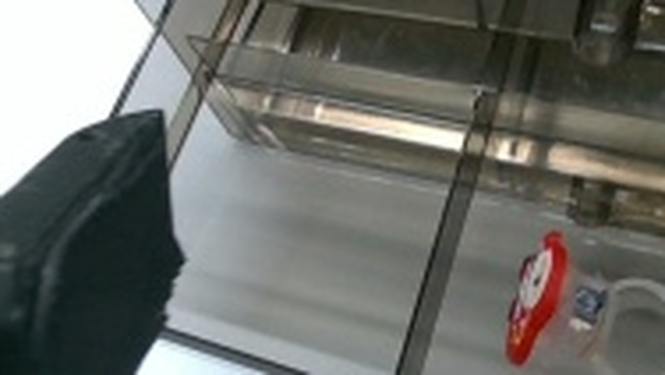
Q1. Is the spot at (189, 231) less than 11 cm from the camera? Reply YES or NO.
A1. NO

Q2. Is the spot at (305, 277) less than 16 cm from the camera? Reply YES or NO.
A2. NO

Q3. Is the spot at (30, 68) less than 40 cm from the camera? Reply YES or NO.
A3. YES

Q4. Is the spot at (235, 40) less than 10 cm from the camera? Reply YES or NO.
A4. NO

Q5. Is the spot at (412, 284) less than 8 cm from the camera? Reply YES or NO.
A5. NO

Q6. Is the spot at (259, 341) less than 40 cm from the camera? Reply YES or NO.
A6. YES

